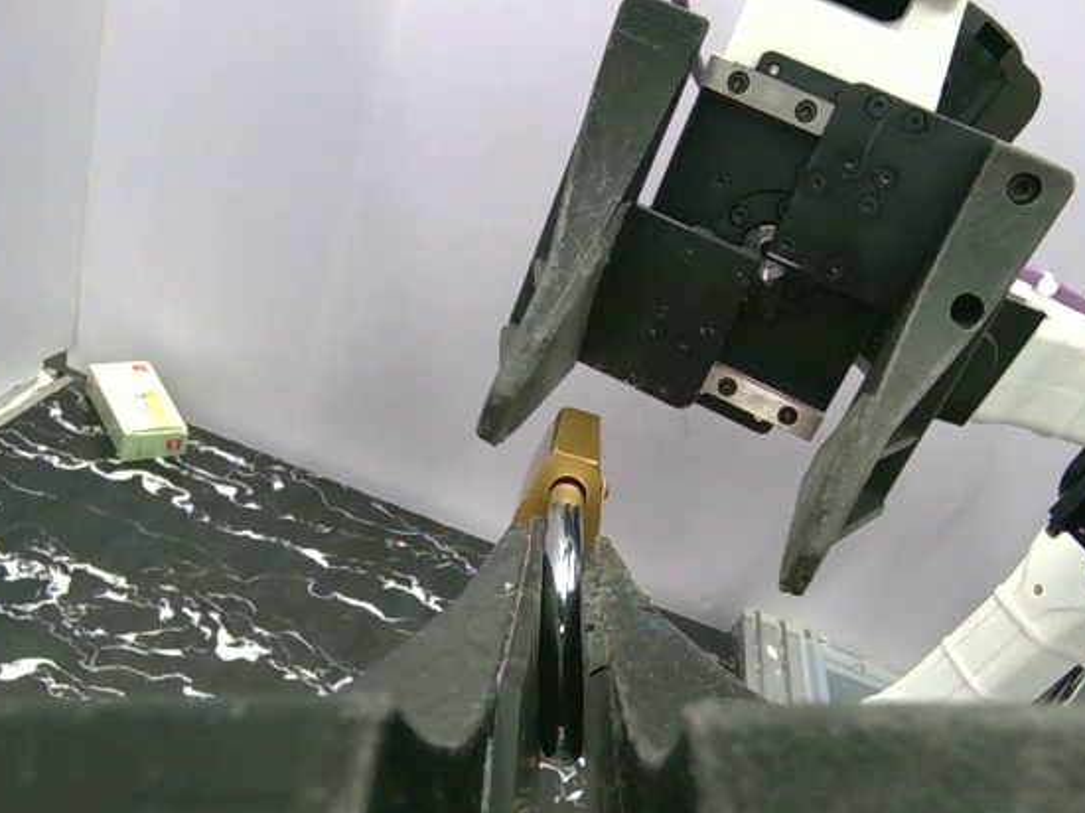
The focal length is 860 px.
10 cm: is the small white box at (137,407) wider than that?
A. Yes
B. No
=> B
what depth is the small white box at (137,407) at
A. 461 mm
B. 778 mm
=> B
